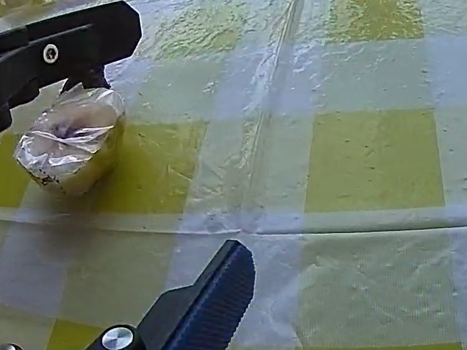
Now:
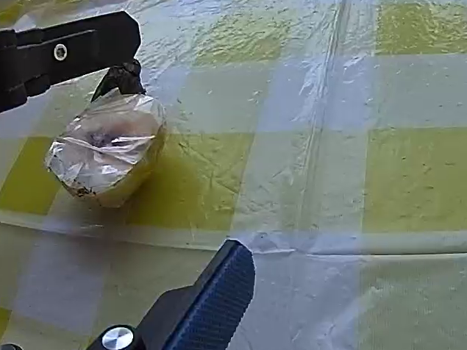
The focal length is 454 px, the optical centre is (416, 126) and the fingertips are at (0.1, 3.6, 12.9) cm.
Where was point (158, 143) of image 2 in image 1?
[117, 133]
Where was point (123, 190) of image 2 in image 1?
[85, 178]
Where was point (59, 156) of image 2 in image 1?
[28, 149]
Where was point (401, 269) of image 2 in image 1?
[340, 246]
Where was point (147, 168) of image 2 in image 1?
[107, 156]
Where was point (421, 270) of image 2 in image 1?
[360, 247]
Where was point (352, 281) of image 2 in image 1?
[293, 259]
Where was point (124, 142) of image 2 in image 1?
[85, 133]
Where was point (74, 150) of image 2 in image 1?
[41, 142]
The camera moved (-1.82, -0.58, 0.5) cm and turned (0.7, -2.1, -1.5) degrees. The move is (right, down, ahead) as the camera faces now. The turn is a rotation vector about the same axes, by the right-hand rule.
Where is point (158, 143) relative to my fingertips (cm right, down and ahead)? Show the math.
Same point in image 1: (117, 133)
Lens distortion: too large to triangulate
Depth by eye ≈ 17.8 cm
Right of the camera ≈ -11.4 cm
Down from the camera ≈ 0.7 cm
Offset = (right, down, depth) - fingertips = (-11.4, 0.7, 17.8) - (0.1, 3.6, 12.9) = (-11.5, -2.9, 4.9) cm
Is that point where the fingertips would close? no
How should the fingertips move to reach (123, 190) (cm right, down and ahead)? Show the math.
Same point in image 1: (85, 178)
Lens distortion: too large to triangulate
Depth by eye ≈ 16.1 cm
Right of the camera ≈ -12.3 cm
Down from the camera ≈ 2.7 cm
Offset = (right, down, depth) - fingertips = (-12.3, 2.7, 16.1) - (0.1, 3.6, 12.9) = (-12.4, -0.9, 3.2) cm
Is that point where the fingertips would close? no
